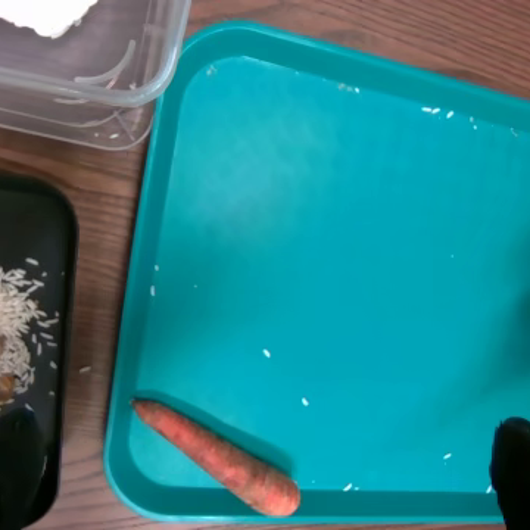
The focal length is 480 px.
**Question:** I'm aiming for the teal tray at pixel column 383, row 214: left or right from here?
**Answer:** right

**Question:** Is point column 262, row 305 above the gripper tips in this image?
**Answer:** yes

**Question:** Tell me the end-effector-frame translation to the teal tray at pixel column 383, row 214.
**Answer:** 7.5 centimetres right / 3.6 centimetres down / 22.9 centimetres forward

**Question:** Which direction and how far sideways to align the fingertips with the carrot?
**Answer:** 0.8 centimetres left

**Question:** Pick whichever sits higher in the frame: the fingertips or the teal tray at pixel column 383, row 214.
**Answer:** the teal tray at pixel column 383, row 214

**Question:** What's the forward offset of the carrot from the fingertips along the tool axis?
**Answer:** 13.7 centimetres

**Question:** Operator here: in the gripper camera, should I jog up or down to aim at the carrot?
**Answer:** down

